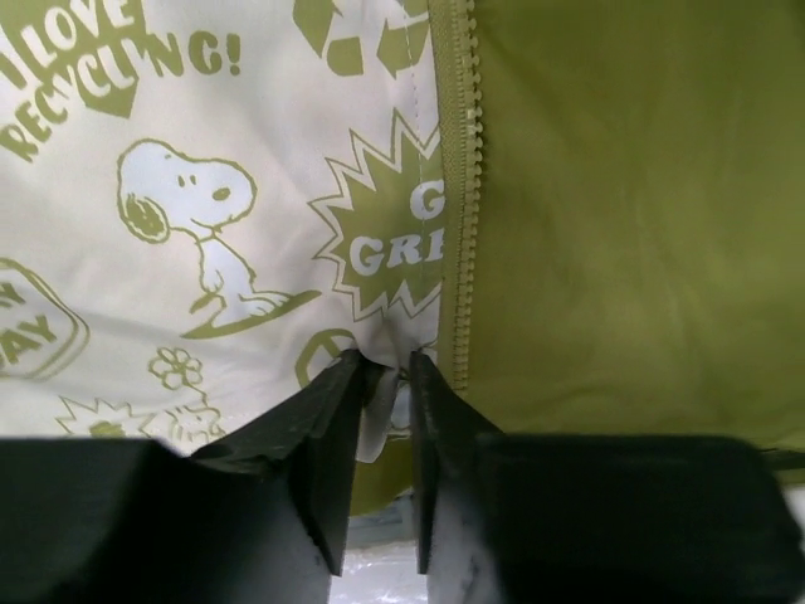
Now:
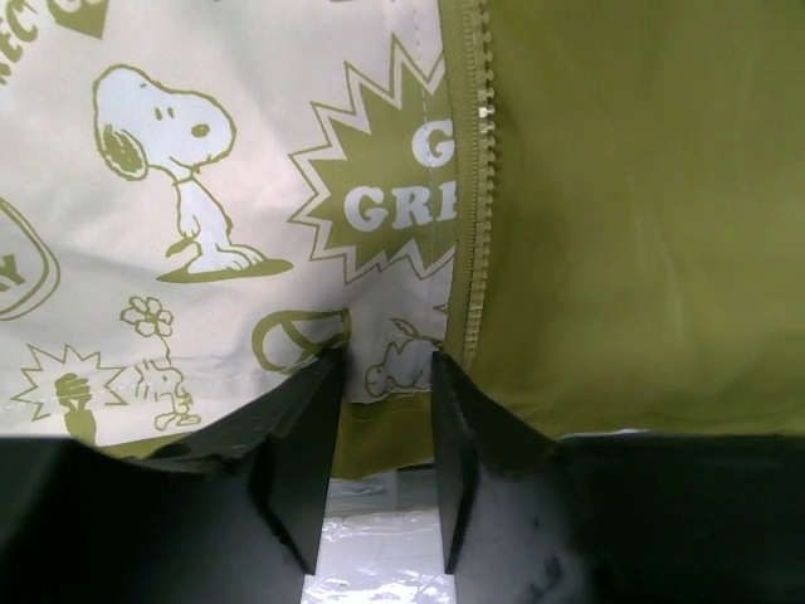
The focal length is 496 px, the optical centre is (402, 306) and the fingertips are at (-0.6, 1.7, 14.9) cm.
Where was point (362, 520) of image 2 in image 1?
[381, 550]
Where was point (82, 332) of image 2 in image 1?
[108, 385]
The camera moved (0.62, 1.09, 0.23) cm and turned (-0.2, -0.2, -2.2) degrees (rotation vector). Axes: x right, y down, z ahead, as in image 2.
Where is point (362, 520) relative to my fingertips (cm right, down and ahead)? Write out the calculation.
Same point in image 1: (381, 550)
Lens distortion: small
Without the rotation = (381, 550) rotated by (0.2, 0.2, 2.2) degrees = (373, 547)
Shift in y = 547 - 520 = 27 px
Pixels from centre = 547 - 306 = 241 px
Depth = (focal length * move down - pixels from centre * move ahead) / shift = (496 * 1.09 - 241 * 0.23) / 27 = (540.64 - 55.43) / 27 = 485.21 / 27 = 18.0 cm
Right of the camera = (x - centre x) * depth / focal length = (362 - 402) * 18.0 / 496 = -1.5 cm
Down from the camera = (y - centre y) * depth / focal length = (520 - 306) * 18.0 / 496 = 7.8 cm
From the fingertips = (right, down, depth) - fingertips = (-1.5, 7.8, 18.0) - (-0.6, 1.7, 14.9) = (-0.9, 6.1, 3.1) cm
Would closing now pinch that exact spot? no
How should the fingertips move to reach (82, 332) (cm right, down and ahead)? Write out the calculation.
Same point in image 1: (108, 385)
Lens distortion: small
Without the rotation = (108, 385) rotated by (0.2, 0.2, 2.2) degrees = (108, 372)
Shift in y = 372 - 332 = 40 px
Pixels from centre = 372 - 306 = 66 px
Depth = (focal length * move down - pixels from centre * move ahead) / shift = (496 * 1.09 - 66 * 0.23) / 40 = (540.64 - 15.18) / 40 = 525.46 / 40 = 13.1 cm
Right of the camera = (x - centre x) * depth / focal length = (82 - 402) * 13.1 / 496 = -8.5 cm
Down from the camera = (y - centre y) * depth / focal length = (332 - 306) * 13.1 / 496 = 0.7 cm
From the fingertips = (right, down, depth) - fingertips = (-8.5, 0.7, 13.1) - (-0.6, 1.7, 14.9) = (-7.9, -1.0, -1.8) cm
Would closing now pinch that exact spot? no
